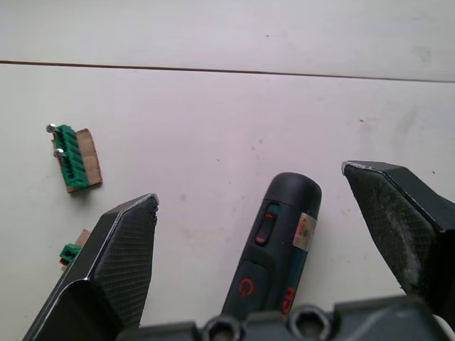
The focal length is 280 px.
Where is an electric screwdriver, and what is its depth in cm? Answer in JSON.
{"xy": [274, 260], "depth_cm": 14.3}
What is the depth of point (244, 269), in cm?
14.6
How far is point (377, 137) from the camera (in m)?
0.203
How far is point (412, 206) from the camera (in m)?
0.066
